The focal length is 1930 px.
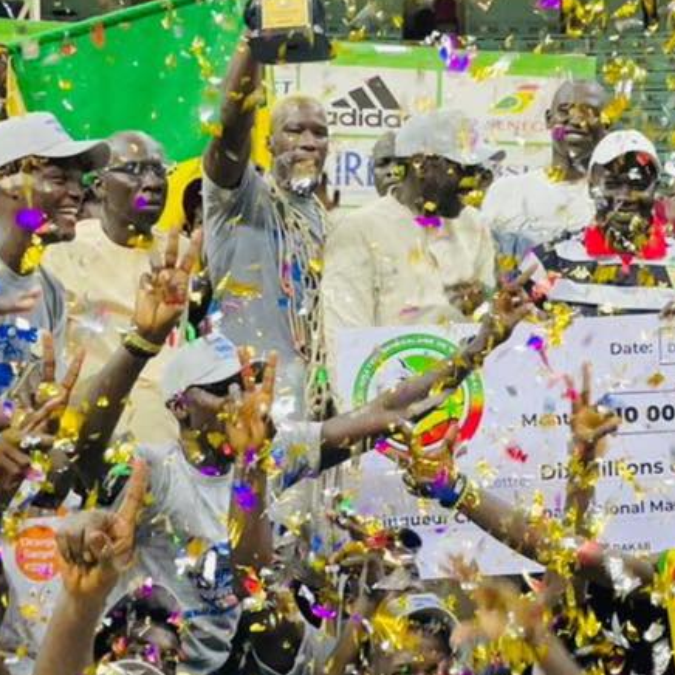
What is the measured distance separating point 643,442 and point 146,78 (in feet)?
6.72

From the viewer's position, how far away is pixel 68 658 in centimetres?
254

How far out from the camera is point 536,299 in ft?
13.5

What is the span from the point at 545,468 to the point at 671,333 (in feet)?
1.25

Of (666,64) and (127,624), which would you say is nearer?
(127,624)

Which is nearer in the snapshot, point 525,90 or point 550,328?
point 550,328

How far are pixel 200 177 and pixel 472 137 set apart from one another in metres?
0.94

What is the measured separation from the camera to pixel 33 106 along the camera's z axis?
5418mm

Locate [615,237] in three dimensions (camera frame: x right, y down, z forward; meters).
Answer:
(0.64, -0.23, 4.39)

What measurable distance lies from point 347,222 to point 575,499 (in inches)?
43.4

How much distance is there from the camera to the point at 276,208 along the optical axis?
4114mm

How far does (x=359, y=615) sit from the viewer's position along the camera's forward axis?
3.63 m

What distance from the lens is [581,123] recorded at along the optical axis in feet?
17.5

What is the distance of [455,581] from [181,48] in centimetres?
202

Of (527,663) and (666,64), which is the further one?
(666,64)

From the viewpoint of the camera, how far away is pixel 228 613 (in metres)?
3.61

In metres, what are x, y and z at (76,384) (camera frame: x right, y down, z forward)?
(-0.48, 0.09, 3.60)

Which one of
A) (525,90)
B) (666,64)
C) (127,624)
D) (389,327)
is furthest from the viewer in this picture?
(666,64)

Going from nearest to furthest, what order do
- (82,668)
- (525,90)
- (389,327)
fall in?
(82,668) → (389,327) → (525,90)

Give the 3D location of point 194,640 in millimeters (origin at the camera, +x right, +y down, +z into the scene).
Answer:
(-263, 556, 3543)

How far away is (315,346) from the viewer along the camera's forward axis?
4.23 meters

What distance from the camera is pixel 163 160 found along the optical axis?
180 inches

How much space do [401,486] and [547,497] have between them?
0.30 m
